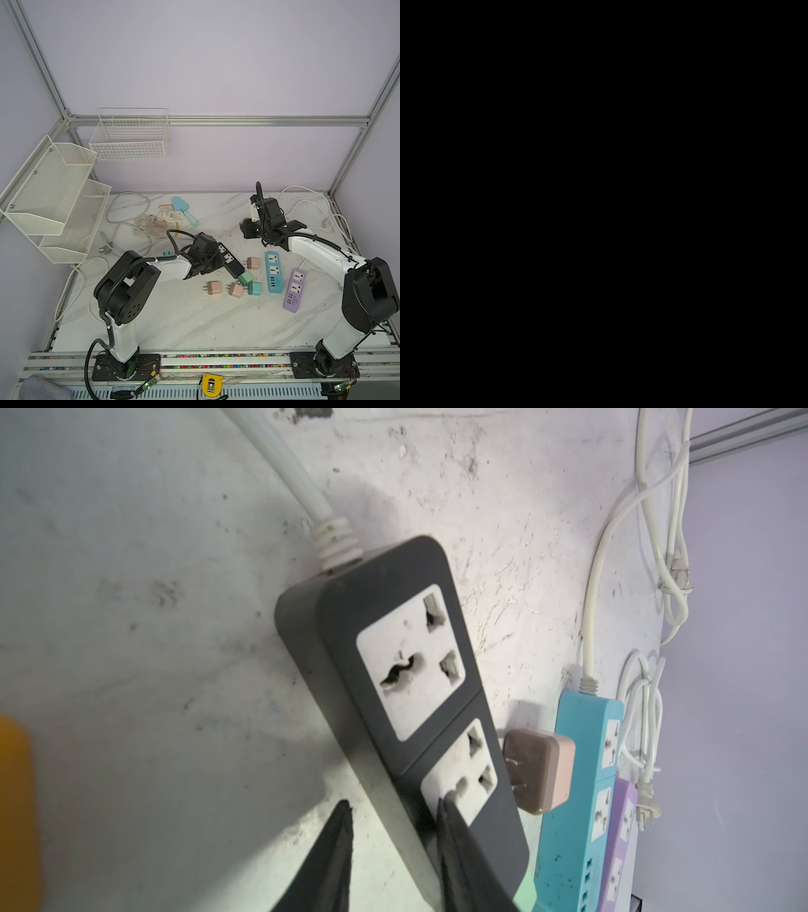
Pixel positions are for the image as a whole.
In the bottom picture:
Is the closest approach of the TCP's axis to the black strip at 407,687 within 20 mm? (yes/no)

No

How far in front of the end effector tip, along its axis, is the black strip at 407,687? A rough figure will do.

Approximately 1 cm

